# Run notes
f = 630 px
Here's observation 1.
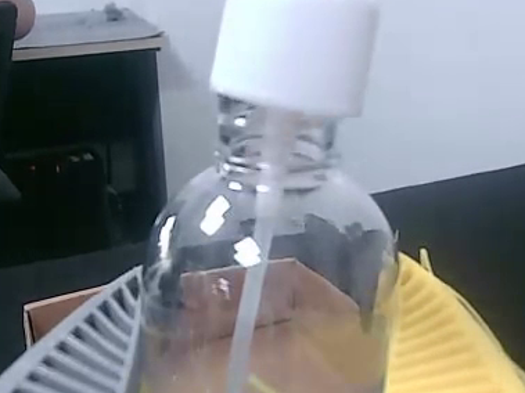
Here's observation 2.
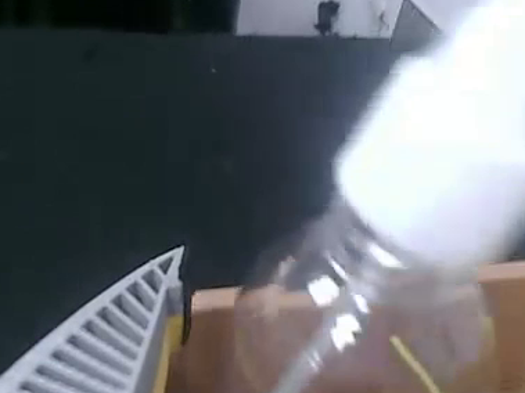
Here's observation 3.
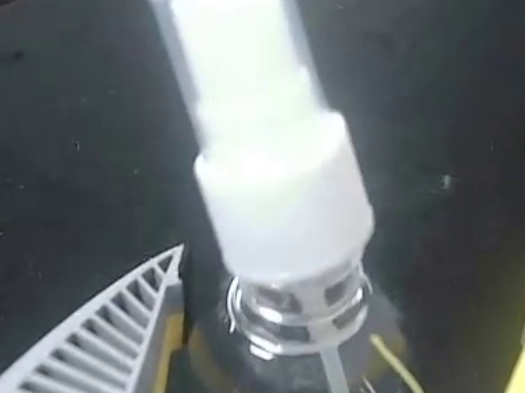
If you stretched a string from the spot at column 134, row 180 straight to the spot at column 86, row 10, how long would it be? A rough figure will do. ~17cm
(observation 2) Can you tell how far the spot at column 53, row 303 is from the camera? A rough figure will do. ~21cm
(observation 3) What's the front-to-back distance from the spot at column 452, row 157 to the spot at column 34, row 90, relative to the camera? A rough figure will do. ~6cm
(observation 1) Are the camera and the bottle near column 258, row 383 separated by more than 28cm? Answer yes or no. no
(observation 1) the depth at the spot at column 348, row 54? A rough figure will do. ~12cm
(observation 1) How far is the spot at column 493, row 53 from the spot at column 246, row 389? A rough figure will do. ~99cm
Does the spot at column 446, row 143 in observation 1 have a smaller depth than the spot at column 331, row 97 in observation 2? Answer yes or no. no
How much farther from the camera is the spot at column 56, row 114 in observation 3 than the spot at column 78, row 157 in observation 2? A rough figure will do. 4cm
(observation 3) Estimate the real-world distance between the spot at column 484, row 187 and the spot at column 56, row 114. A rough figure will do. ~20cm
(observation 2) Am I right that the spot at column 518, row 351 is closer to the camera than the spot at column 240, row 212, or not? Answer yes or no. yes
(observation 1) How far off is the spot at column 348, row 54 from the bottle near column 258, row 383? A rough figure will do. ~7cm
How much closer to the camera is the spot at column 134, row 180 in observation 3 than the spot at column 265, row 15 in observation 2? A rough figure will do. 141cm
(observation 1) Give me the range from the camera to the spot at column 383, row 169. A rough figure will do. ~132cm
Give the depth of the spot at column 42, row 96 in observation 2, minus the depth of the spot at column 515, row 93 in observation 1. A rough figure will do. -68cm
